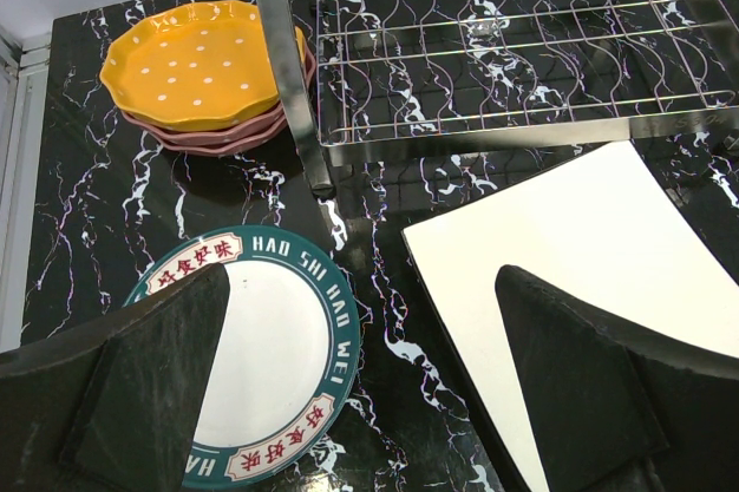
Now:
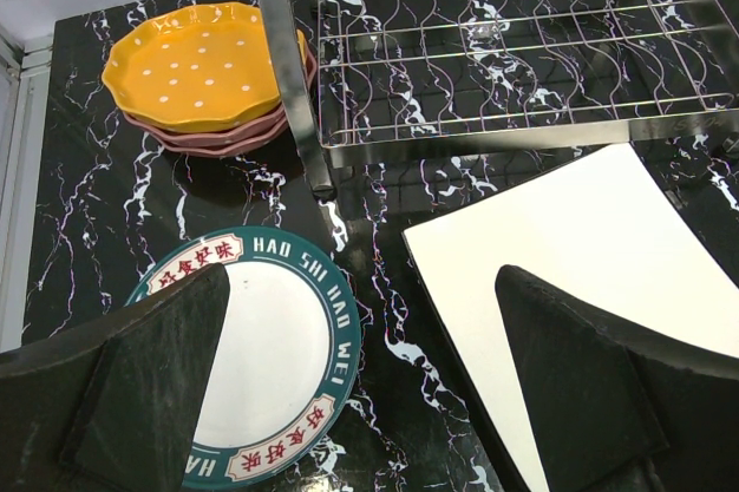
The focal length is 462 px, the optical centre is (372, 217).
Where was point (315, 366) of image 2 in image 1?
[315, 365]
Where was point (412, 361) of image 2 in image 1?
[412, 360]
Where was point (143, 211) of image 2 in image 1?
[142, 210]
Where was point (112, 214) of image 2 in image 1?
[111, 213]
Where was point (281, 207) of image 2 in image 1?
[280, 205]
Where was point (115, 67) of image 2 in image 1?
[113, 66]
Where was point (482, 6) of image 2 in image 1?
[481, 3]
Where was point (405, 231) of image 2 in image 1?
[404, 230]
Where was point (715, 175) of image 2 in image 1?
[716, 172]
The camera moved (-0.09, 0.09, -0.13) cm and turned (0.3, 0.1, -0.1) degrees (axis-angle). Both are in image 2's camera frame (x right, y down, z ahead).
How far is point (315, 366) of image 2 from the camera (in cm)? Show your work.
In image 1: (315, 365)
Lens distortion: small
With the camera's turn undone = (315, 365) rotated by (-0.3, -0.1, 0.1) degrees = (314, 368)
Shift in y = 368 - 366 = 2 px, too small to triangulate
Estimated depth: about 35.7 cm
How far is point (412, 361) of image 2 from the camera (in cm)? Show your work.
In image 1: (412, 360)
Lens distortion: small
With the camera's turn undone = (412, 360) rotated by (-0.3, -0.1, 0.1) degrees = (411, 363)
Shift in y = 363 - 361 = 2 px, too small to triangulate
Estimated depth: about 36.0 cm
